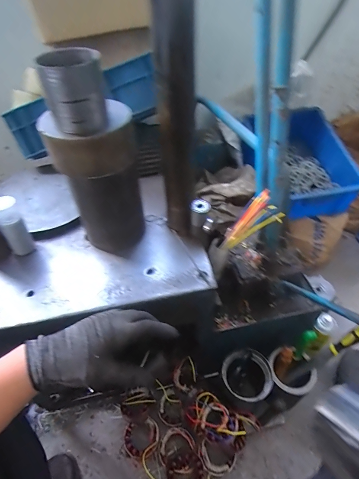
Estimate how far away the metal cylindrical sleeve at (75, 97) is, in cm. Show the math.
Endpoints: (72, 47), (72, 135)
Actual size ≈ 13.3 cm
Size in the image = 135 − 47 = 88 px
Focal length ≈ 300 px
Depth = focal length × actual size / size in the image = 300 × 13.3 / 88 = 45.3 cm
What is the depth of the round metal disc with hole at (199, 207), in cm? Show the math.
Endpoints: (190, 206), (211, 206)
Actual size ≈ 4.3 cm
Size in the image = 211 − 190 = 21 px
Depth = focal length × actual size / size in the image = 300 × 4.3 / 21 = 61.4 cm
